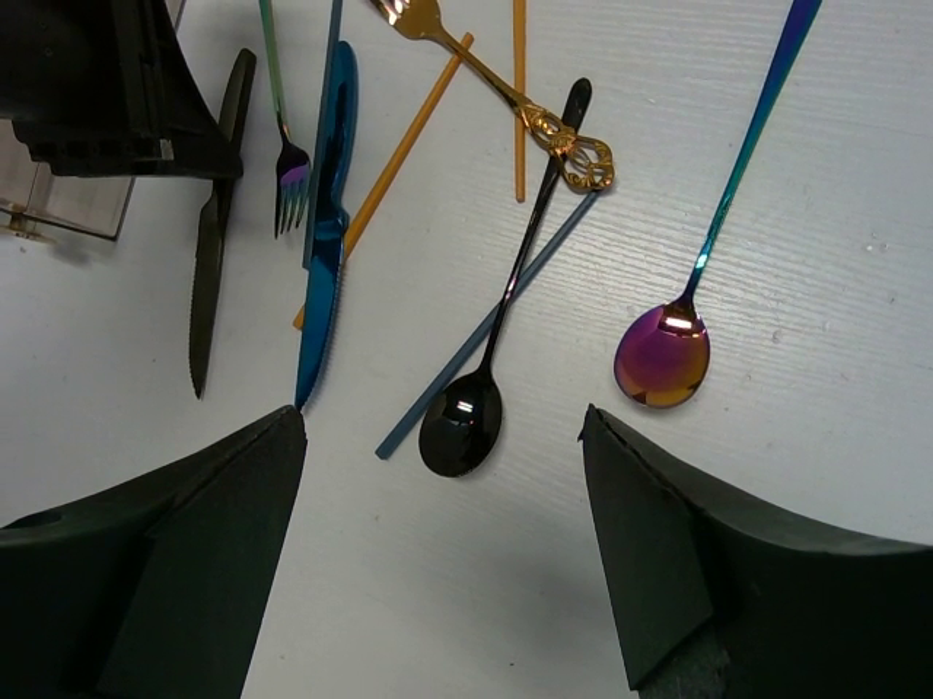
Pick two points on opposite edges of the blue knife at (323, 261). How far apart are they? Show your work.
Actual span ≈ 20.6 cm
Opposite edges: (308, 397), (348, 44)
Span in the image = √((348 − 308)² + (397 − 44)²) = 355 px
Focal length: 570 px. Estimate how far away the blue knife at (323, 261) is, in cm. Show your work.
Depth = focal length × actual span ÷ span in the image = 570 × 20.6 ÷ 355 = 33.1 cm
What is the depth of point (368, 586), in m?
0.311
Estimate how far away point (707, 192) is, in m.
0.267
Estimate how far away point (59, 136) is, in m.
0.264
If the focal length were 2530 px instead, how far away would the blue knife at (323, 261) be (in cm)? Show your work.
Depth = focal length × actual span ÷ span in the image = 2530 × 20.6 ÷ 355 = 146.8 cm
